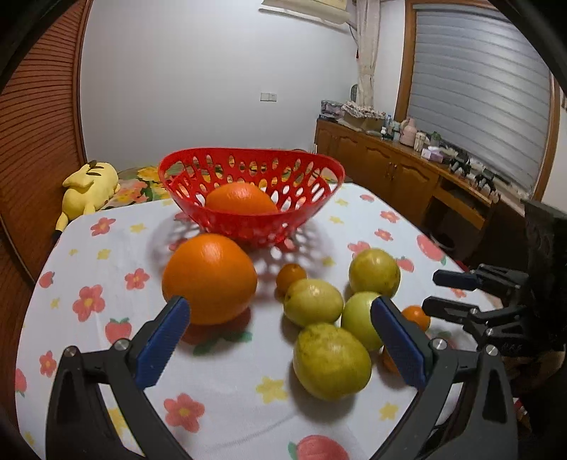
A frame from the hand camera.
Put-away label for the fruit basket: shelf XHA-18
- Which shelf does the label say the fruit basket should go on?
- Shelf XHA-18
- Estimate depth: the red perforated basket seen at (315, 166). Use a full sentence.
- The camera sees the red perforated basket seen at (315, 166) at a depth of 34.0 centimetres.
- Give an estimate of the distance between the wooden sideboard seen at (400, 170) and the white flower-and-strawberry cloth seen at (220, 382). Use a full sentence.
- From the wooden sideboard seen at (400, 170) to the white flower-and-strawberry cloth seen at (220, 382) it is 164.5 centimetres.
- What distance is point (389, 115) from the camera at? Use a full sentence.
- In this image, the depth of point (389, 115) is roughly 167.7 centimetres.
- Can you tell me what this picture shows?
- A table with a flowered cloth holds a red perforated basket and assorted round fruits, with a yellow plush toy behind it, a wooden sideboard in the background and a black robot gripper at the right.
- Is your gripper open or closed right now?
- My gripper is open.
